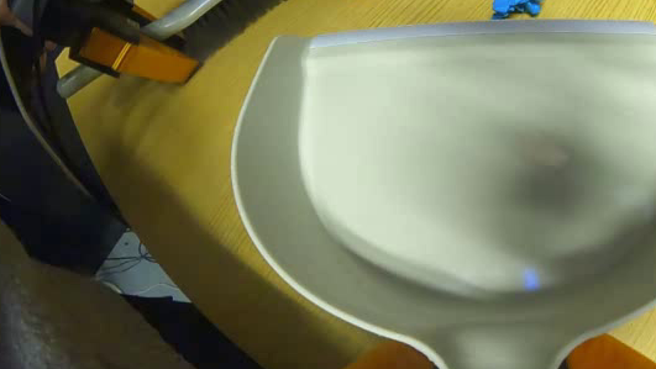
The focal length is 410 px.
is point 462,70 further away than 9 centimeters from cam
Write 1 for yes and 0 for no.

1

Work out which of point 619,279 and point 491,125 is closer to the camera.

point 619,279

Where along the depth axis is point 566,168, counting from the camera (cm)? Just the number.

14.1

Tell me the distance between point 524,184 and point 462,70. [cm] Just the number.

6.6

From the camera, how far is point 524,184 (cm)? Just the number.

14.8

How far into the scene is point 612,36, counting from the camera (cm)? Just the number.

13.2

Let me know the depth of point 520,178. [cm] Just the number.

14.9

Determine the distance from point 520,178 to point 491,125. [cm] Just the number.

3.0

